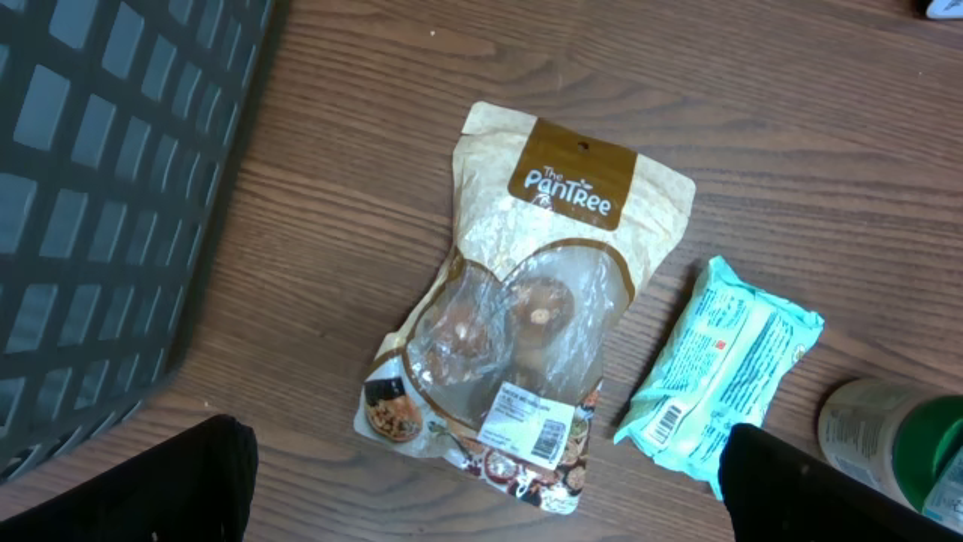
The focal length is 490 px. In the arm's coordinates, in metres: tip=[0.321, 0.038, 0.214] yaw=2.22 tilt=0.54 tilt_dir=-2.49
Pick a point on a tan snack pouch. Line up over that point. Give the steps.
Tan snack pouch: pixel (479, 393)
Spot straight below the gripper: (481, 357)
Offset right in the image ≈ -0.002 m
Offset up in the image ≈ -0.021 m
Image right, in the arm's axes = (cos(yaw), sin(yaw)) = (cos(2.22), sin(2.22)) = (-0.605, 0.797)
Image up, in the arm's axes = (-sin(yaw), cos(yaw)) = (-0.797, -0.605)
Move = offset right × image right + offset up × image up = -0.002 × (-0.605, 0.797) + (-0.021) × (-0.797, -0.605) = (0.018, 0.011) m
New position = tip + move = (0.321, 0.038) + (0.018, 0.011) = (0.339, 0.049) m
Length of the move = √(0.018² + 0.011²) = 0.021 m
Already lined up (within 0.02 m)? 0.021 ≥ 0.02, so no
